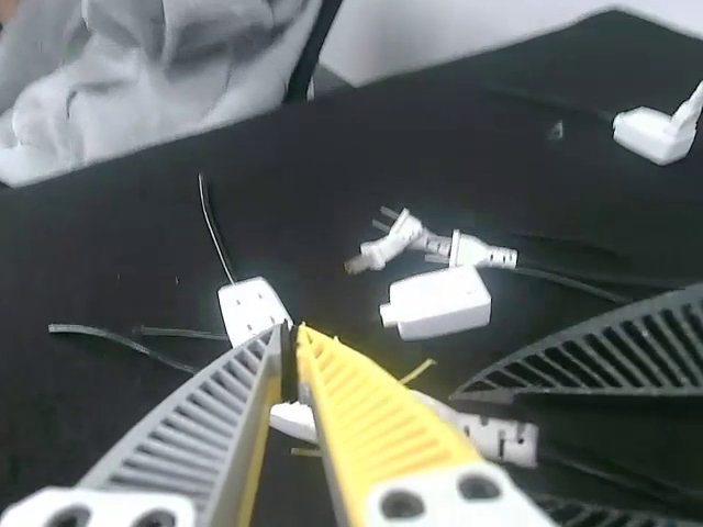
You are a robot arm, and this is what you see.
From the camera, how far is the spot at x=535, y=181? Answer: 0.360 m
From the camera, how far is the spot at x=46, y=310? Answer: 0.289 m
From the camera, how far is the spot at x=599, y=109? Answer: 0.431 m
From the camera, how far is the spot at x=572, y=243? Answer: 0.312 m
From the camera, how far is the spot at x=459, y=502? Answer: 0.070 m
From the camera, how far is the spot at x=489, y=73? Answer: 0.494 m
